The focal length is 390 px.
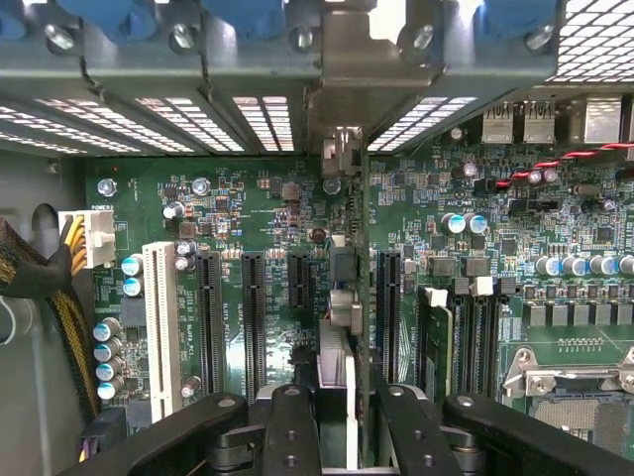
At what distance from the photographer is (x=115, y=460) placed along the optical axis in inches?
3.00

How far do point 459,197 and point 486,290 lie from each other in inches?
1.71

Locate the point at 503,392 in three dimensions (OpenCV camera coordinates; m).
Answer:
(0.090, 0.071, 0.185)

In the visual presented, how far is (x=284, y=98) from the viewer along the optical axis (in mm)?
83

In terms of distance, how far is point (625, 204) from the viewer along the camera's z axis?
0.594ft

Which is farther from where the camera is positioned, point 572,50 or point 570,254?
point 570,254

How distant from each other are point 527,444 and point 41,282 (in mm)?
140

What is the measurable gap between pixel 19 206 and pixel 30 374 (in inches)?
2.51

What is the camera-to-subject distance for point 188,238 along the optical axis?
0.579ft

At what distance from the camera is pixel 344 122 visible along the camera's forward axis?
0.106m

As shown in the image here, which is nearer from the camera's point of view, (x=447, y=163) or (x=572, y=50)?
(x=572, y=50)

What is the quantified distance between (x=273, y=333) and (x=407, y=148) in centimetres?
10.1

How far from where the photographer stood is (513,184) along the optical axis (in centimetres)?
17.6

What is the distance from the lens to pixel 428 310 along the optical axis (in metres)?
0.172

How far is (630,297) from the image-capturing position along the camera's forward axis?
18.5cm

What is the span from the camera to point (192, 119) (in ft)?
0.333

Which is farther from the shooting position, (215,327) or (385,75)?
(215,327)

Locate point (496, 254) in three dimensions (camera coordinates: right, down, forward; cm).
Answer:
(8.4, 0.5, 18.1)

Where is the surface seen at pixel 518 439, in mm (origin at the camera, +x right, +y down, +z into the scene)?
(45, 44, 85)

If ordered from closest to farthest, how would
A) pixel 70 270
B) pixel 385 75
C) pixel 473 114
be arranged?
pixel 385 75 → pixel 473 114 → pixel 70 270

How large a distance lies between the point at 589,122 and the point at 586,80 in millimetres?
19

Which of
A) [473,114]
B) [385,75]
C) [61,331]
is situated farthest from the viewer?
[61,331]
